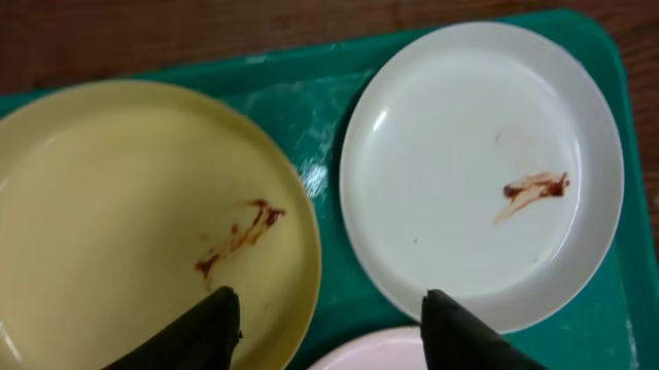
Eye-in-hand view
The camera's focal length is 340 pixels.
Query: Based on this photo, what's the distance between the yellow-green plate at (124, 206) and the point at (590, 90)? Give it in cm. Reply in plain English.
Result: Just about 28.5 centimetres.
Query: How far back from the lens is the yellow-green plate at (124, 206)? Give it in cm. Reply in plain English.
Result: About 18.2 centimetres.
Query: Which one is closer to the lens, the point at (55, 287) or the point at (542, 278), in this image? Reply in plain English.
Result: The nearer one is the point at (55, 287).
